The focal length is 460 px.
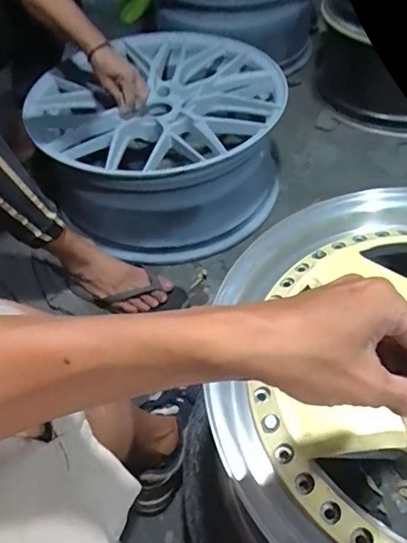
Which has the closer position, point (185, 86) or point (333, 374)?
point (333, 374)

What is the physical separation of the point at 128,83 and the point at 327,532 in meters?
0.834

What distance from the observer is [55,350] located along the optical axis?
0.227m

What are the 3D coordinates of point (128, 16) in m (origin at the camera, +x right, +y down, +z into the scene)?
(-0.289, -0.976, 1.774)

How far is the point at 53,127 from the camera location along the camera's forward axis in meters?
0.999

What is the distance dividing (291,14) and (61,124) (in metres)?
0.774

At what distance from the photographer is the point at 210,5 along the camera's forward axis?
128.8cm

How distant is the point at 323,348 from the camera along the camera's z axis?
229 mm

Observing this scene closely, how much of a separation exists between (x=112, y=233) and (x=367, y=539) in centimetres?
80.0

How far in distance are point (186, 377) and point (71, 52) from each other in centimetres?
104.0

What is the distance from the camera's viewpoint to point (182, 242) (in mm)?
988

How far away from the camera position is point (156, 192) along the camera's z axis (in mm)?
878

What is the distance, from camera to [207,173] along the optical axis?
34.06 inches

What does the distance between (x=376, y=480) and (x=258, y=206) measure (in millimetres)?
592

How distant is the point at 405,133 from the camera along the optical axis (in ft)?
4.051

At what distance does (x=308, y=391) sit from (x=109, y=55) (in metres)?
0.830

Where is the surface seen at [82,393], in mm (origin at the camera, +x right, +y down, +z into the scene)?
(-62, 63, 235)

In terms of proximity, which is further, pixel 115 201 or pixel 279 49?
pixel 279 49

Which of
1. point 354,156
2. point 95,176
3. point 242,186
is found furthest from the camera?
point 354,156

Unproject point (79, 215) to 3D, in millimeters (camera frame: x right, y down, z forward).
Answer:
(-299, -135, 1106)

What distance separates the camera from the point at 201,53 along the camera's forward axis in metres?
1.068

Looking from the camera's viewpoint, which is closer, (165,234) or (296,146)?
(165,234)

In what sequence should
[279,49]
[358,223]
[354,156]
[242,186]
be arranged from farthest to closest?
1. [279,49]
2. [354,156]
3. [242,186]
4. [358,223]
